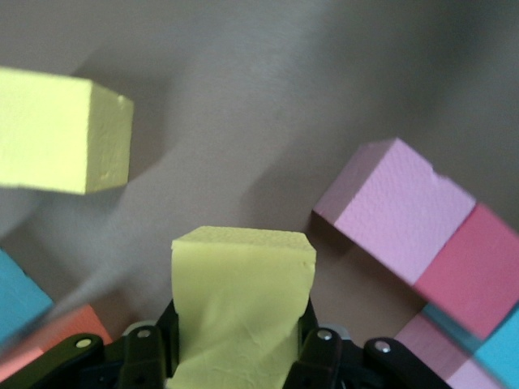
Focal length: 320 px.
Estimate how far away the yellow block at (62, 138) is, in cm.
16.3
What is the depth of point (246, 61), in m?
0.222
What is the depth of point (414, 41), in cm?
22.5
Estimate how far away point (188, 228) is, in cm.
23.3
